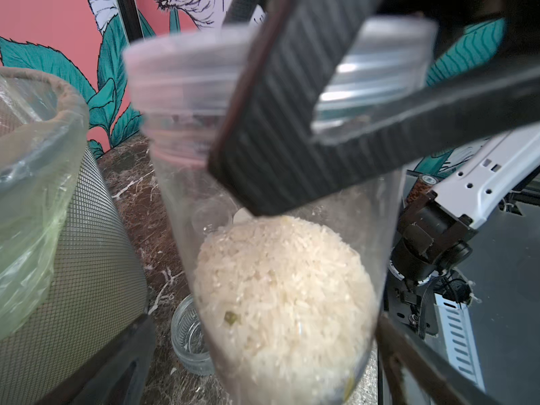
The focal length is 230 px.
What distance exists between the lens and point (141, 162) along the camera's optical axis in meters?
0.588

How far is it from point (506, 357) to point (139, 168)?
2.512ft

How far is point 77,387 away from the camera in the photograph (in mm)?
60

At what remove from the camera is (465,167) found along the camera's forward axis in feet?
1.006

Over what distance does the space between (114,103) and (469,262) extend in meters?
0.926

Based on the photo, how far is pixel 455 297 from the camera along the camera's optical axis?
1.282ft

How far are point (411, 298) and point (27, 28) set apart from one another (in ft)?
2.802

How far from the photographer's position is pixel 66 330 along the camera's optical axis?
0.694ft

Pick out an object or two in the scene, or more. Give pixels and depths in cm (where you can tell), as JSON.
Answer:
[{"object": "off-white moldy rice", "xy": [280, 291], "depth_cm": 8.4}, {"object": "tall jar", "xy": [172, 182]}]

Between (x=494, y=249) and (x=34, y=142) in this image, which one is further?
(x=494, y=249)

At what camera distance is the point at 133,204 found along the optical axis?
48.9cm

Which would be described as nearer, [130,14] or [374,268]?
[374,268]

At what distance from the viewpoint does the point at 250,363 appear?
76 millimetres

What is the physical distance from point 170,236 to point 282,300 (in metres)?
0.410

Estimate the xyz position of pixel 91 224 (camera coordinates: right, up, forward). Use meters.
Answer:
(-0.173, -0.020, 0.214)

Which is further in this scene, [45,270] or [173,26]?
[173,26]

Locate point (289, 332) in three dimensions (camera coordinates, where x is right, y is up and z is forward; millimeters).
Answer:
(6, -41, 79)

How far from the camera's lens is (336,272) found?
9.1 cm
